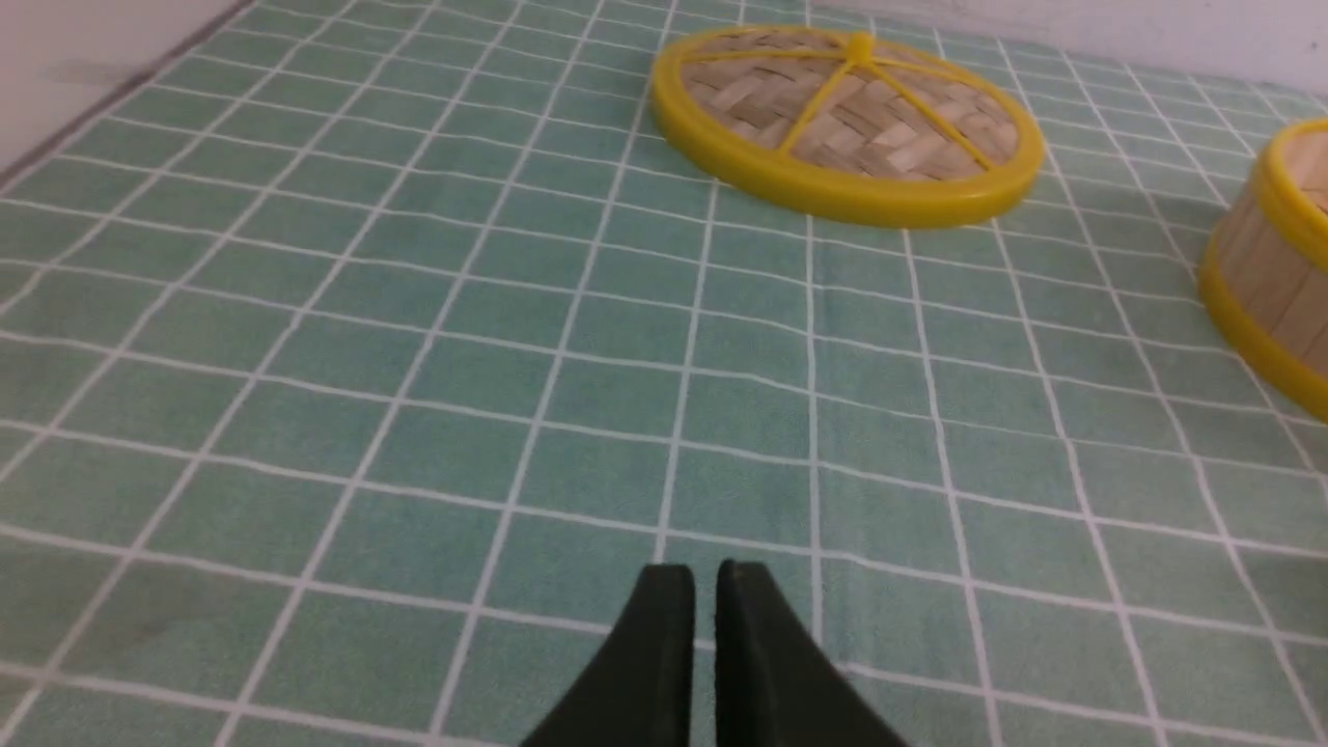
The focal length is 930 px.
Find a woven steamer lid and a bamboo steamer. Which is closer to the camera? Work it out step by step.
Woven steamer lid: pixel (827, 117), depth ≈ 49.1 cm
Bamboo steamer: pixel (1266, 260), depth ≈ 40.8 cm
Compare the depths: 40.8 < 49.1
Closer: bamboo steamer
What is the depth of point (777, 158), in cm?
46.8
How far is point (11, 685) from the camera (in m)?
0.229
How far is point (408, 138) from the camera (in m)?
0.472
